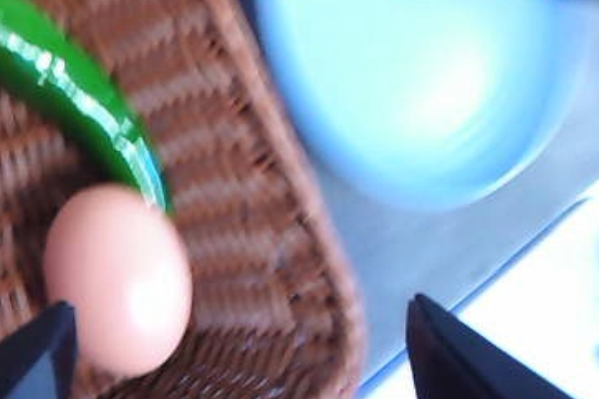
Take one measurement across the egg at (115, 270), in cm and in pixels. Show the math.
Actual size ~ 5.8 cm
Opposite edges: (73, 196), (166, 358)
Size in pixels = sqrt((166 - 73)**2 + (358 - 196)**2) = 187 px
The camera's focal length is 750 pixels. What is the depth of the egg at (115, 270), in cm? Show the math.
Distance = focal length * actual size / size in pixels = 750 * 5.8 / 187 = 23.3 cm
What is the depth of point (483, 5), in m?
0.40
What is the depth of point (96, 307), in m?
0.22
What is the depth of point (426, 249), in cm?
39.5
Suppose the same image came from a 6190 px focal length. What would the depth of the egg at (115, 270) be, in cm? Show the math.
Distance = focal length * actual size / size in pixels = 6190 * 5.8 / 187 = 192.0 cm
